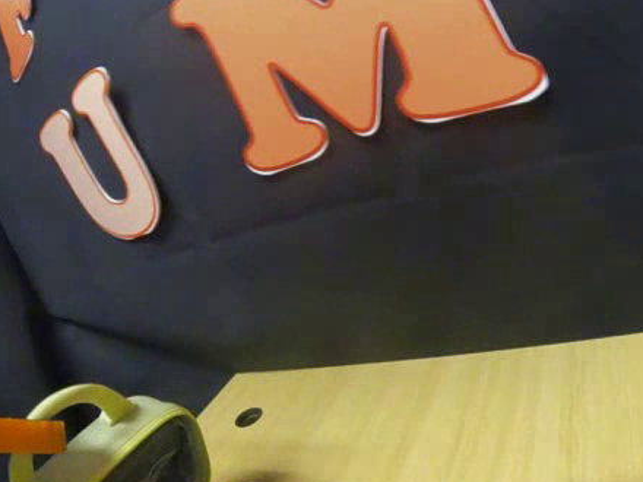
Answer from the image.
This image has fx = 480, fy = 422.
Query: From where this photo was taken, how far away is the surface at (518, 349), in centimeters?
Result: 60.5 centimetres.
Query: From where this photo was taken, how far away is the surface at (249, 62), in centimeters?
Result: 52.0 centimetres.
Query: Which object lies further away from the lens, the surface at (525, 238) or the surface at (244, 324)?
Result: The surface at (244, 324).
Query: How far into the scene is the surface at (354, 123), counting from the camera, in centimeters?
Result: 51.1 centimetres.
